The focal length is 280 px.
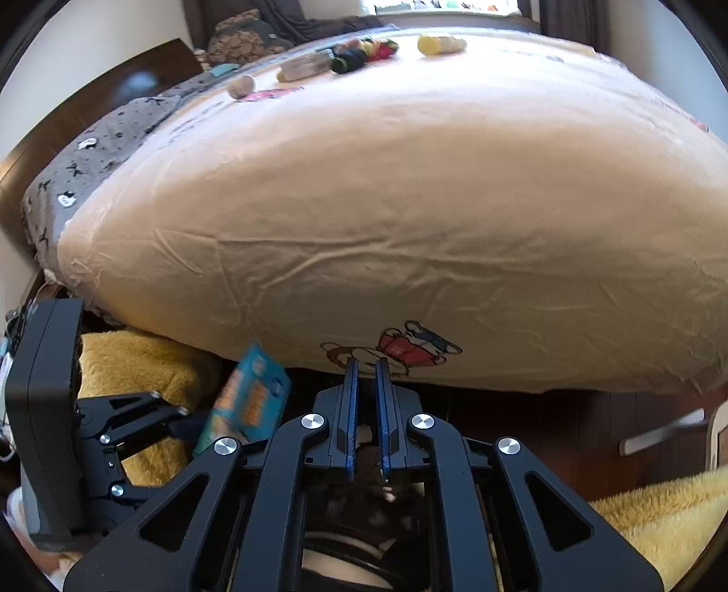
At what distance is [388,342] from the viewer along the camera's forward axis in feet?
0.64

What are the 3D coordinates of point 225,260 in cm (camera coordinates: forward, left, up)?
(16.6, 8.9, 2.5)

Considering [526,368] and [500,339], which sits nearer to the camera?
[500,339]

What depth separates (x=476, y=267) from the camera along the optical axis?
0.13 meters

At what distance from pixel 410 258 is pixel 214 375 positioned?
0.50m

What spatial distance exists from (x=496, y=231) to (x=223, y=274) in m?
0.17

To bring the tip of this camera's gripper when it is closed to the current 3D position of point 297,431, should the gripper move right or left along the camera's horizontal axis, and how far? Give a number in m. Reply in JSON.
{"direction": "left", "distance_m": 0.020}

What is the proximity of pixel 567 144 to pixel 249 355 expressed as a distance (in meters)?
0.22

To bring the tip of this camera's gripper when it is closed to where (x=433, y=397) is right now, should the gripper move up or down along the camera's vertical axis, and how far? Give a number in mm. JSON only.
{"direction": "down", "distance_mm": 75}

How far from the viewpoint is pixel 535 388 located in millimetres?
216

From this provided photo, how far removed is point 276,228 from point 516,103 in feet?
0.49

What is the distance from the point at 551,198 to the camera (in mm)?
99

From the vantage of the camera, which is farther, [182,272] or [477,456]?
[182,272]

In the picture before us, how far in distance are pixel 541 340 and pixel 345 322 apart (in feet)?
0.42

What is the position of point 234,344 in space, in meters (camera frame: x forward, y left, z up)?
(0.264, 0.132, -0.045)

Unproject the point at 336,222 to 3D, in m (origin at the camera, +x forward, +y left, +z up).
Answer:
(0.135, 0.013, 0.039)

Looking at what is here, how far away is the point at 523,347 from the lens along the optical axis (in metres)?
0.16

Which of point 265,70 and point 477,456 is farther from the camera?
point 265,70

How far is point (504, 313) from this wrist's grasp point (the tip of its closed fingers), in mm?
84

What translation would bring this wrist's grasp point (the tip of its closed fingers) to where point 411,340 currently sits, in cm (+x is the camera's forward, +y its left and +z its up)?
(5.5, -3.1, 0.9)

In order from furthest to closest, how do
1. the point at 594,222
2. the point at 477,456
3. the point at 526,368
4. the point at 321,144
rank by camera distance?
the point at 526,368
the point at 321,144
the point at 594,222
the point at 477,456

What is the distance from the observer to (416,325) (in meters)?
0.17

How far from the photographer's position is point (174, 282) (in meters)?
0.20

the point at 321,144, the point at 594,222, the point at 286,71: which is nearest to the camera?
the point at 594,222

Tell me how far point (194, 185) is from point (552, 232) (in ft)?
0.70

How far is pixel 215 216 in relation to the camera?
0.504 ft

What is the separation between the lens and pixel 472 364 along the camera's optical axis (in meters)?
0.19
